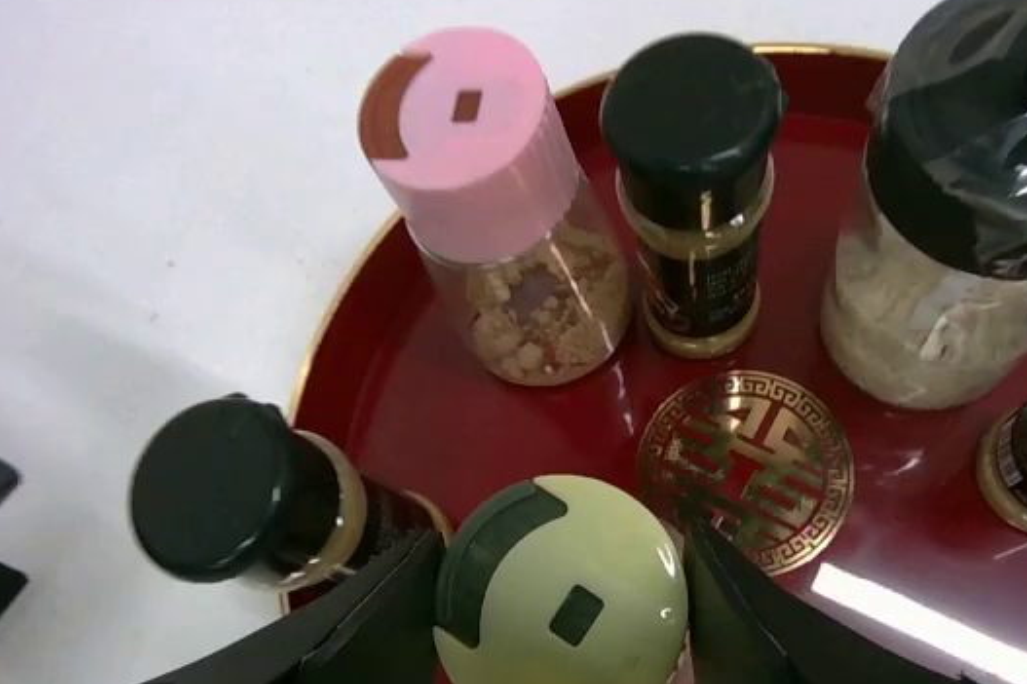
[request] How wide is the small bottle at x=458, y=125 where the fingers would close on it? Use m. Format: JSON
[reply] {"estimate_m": 0.047}
